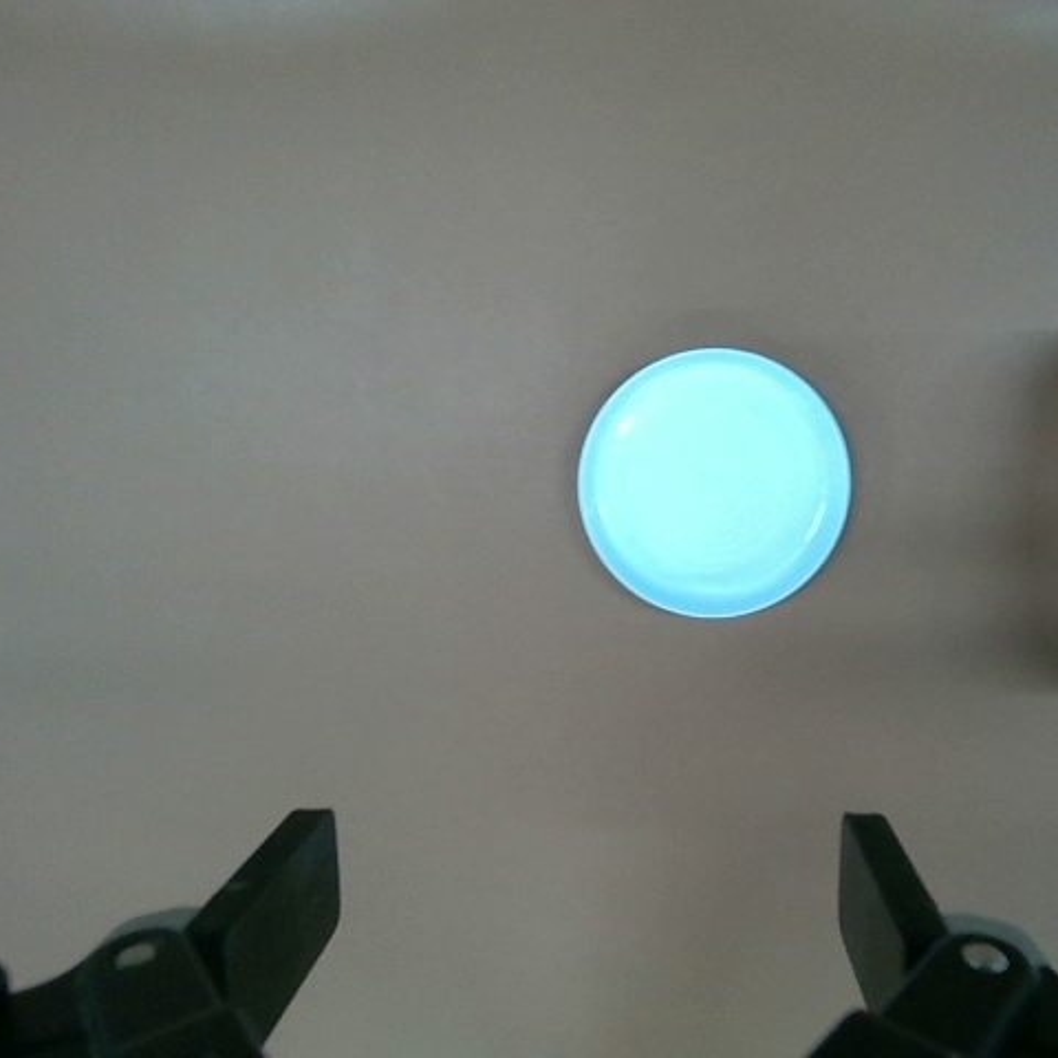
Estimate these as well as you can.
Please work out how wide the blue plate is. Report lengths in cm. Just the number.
18.7
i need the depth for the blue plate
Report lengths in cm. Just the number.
59.9
